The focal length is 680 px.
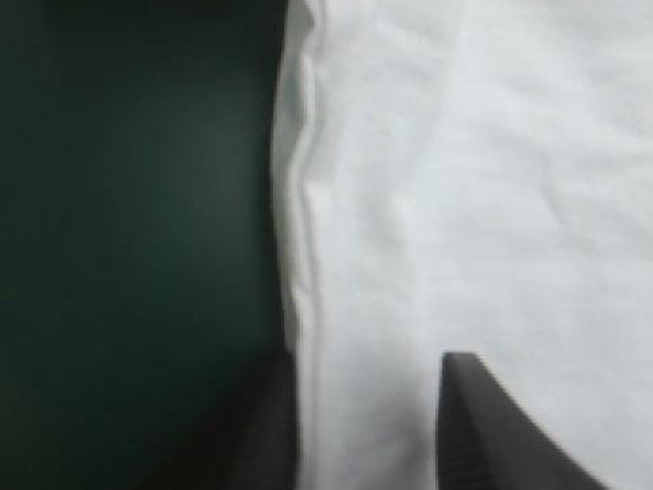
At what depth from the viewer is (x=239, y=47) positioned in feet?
0.432

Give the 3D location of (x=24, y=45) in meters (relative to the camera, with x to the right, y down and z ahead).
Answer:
(-0.054, -0.036, 0.126)

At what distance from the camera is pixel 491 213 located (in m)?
0.136

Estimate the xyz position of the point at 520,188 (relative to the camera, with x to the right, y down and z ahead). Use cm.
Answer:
(3.9, -1.2, 13.7)

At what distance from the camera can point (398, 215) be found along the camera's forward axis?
0.128 metres

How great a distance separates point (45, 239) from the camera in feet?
0.409

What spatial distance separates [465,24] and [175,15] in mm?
57

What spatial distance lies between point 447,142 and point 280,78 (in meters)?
0.035

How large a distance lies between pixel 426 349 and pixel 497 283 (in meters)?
0.021

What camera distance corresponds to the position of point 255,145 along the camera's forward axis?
0.430ft

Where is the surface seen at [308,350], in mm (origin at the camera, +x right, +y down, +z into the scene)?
(-3, 18, 118)

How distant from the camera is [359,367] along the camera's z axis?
12.2 cm

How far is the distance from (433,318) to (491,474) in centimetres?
5.0

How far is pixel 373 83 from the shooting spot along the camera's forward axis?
13.1 centimetres

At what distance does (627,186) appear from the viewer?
0.462ft

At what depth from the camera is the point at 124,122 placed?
0.421 ft

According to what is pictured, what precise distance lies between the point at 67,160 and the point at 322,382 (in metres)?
0.060
